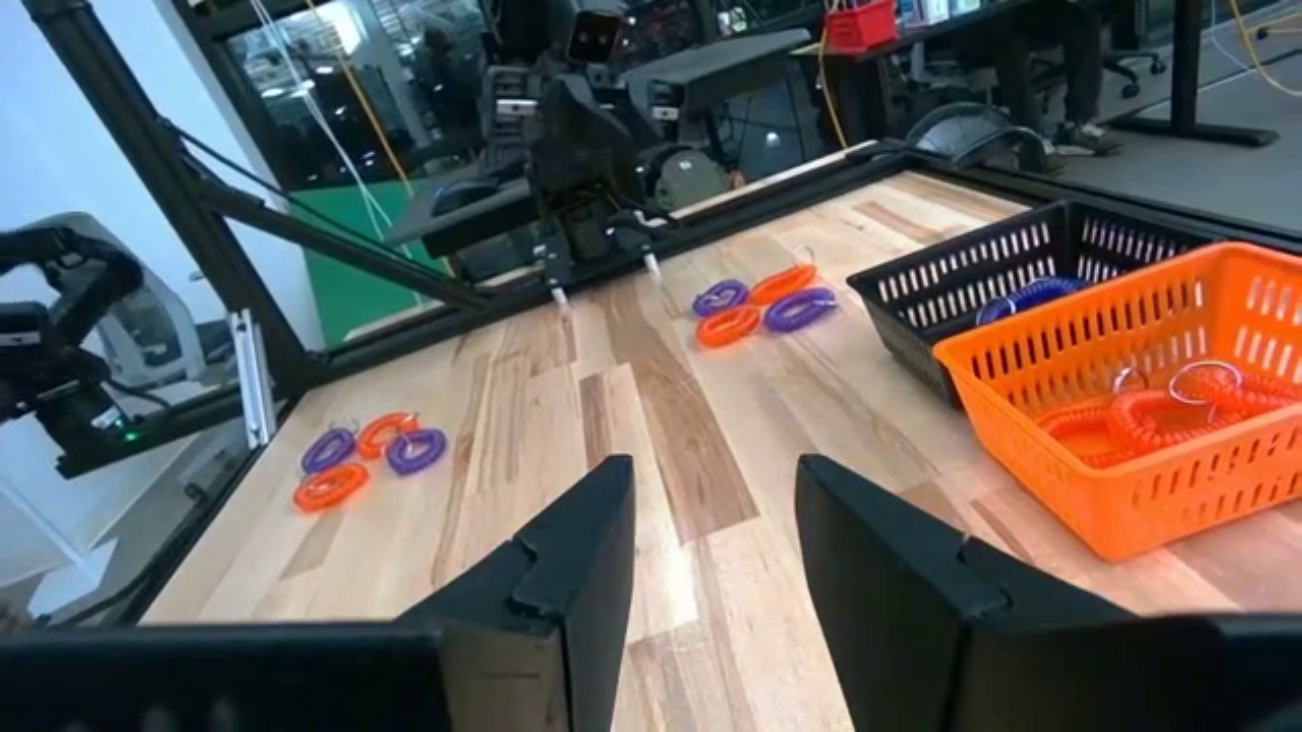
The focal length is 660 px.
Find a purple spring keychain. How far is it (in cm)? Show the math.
Position in the image: (806, 303)
Endpoints: (766, 326), (832, 293)
Size in the image = √((832 − 766)² + (326 − 293)²) = 74 px
Physical size ≈ 5.9 cm
Depth = focal length × physical size ÷ size in the image = 660 × 5.9 ÷ 74 = 52.6 cm
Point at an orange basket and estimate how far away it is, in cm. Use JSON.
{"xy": [1209, 306], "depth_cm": 31.4}
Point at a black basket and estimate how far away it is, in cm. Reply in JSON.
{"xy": [1069, 240], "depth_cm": 41.6}
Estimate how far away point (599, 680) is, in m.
0.075
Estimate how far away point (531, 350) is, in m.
0.624
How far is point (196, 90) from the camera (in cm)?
316.3
